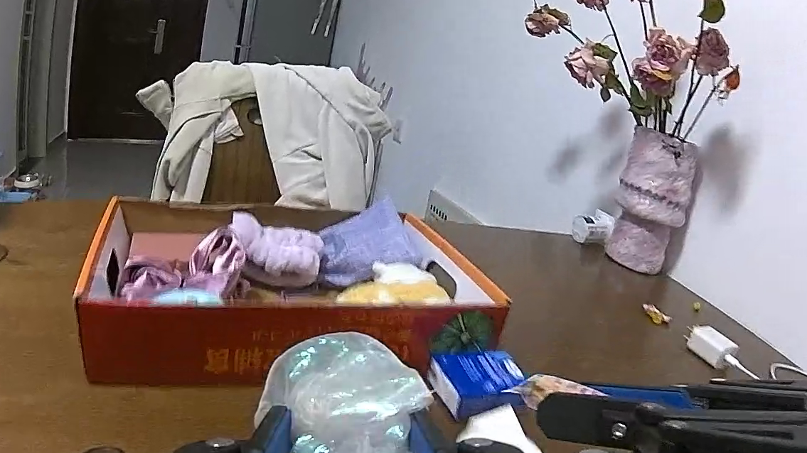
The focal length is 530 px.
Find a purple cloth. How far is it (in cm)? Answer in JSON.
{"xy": [371, 236], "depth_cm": 54.2}
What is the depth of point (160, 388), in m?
0.358
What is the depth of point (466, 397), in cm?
37.4
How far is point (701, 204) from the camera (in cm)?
77.3
